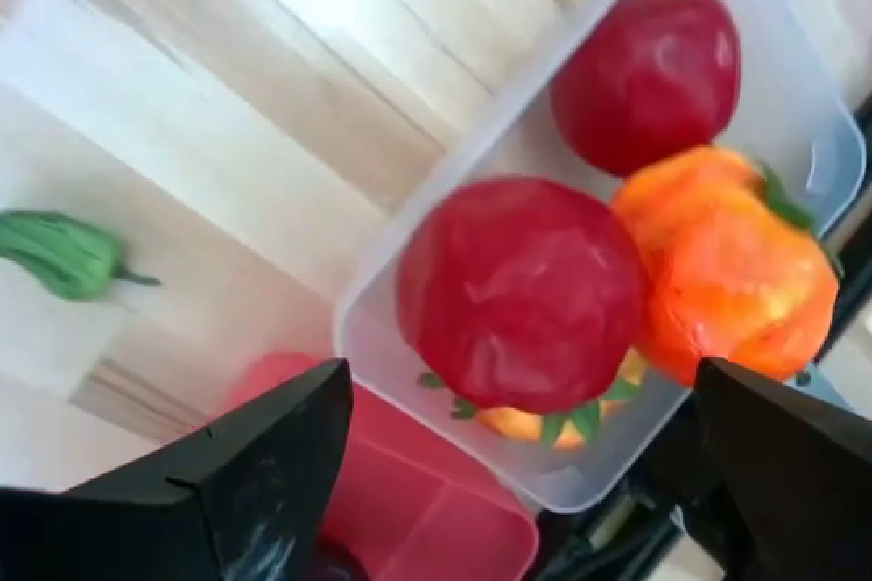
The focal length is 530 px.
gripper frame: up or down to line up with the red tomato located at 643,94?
up
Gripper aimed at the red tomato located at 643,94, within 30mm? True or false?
false
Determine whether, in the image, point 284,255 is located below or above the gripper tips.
above
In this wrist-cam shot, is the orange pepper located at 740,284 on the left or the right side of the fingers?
right
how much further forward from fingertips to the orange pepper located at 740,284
39mm
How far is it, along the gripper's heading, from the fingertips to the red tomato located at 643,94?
88mm
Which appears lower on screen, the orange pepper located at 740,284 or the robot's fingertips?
the robot's fingertips
